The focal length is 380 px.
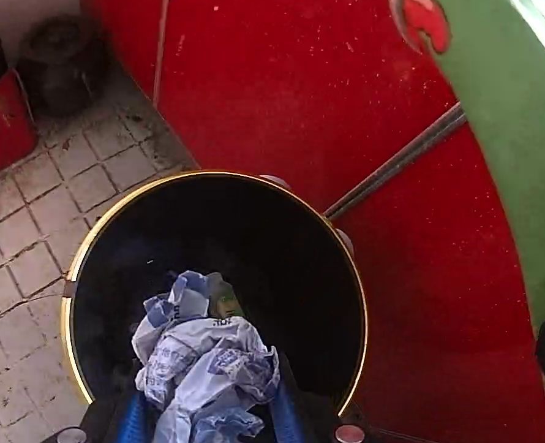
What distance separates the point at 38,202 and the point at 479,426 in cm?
91.0

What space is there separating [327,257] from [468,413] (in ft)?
0.993

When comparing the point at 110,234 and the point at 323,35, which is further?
the point at 323,35

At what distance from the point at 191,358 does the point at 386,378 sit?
0.527 metres

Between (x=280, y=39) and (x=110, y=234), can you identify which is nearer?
(x=110, y=234)

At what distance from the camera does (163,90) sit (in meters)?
0.661

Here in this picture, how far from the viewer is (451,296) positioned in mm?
354

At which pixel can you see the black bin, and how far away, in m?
[108, 267], 0.292 m

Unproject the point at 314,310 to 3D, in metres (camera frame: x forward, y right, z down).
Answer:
(0.374, 0.044, 0.089)

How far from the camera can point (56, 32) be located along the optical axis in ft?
2.145

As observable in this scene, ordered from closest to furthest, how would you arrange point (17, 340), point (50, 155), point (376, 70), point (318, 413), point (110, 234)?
1. point (318, 413)
2. point (110, 234)
3. point (376, 70)
4. point (17, 340)
5. point (50, 155)

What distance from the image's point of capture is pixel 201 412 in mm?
91

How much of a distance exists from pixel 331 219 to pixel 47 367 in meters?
0.605

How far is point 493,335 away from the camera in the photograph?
0.322 meters

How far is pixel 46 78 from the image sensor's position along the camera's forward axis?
64.8 cm

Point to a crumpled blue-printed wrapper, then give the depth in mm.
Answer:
[206, 372], 93 mm

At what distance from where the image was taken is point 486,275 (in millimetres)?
305

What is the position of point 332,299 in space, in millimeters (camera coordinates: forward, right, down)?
(347, 57, 72)

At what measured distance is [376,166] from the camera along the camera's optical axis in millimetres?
362
